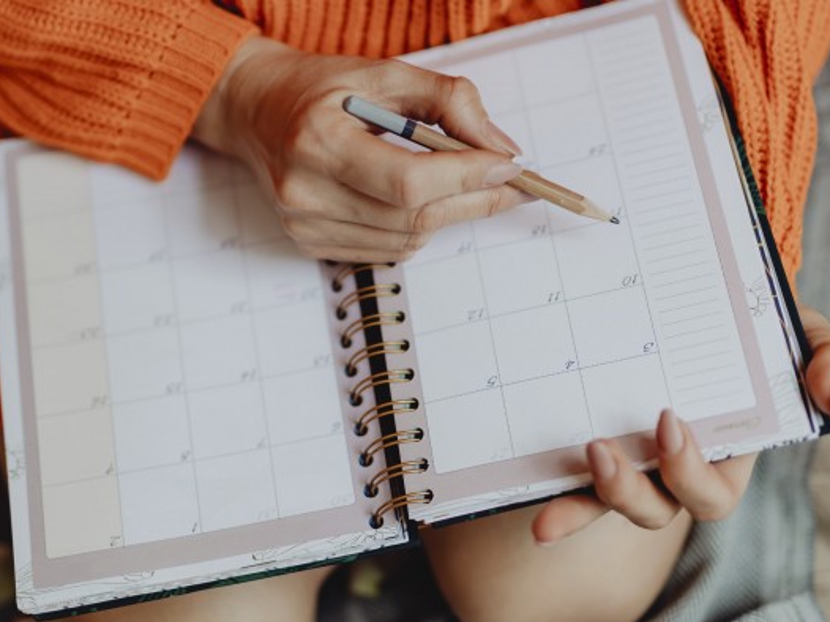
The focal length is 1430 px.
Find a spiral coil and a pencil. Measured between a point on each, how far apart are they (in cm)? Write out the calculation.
Spiral coil: at (379, 381), depth ~ 65.4 cm
Pencil: at (453, 144), depth ~ 63.0 cm
Offset in the image plane ~ 11.0 cm
Depth offset = 65.4 - 63.0 = 2.4 cm
Distance = sqrt(offset in the image plane**2 + depth offset**2) = sqrt(11.0**2 + 2.4**2) = 11.3 cm
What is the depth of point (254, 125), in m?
0.69
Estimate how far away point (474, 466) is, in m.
0.63
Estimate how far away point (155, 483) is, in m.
0.67
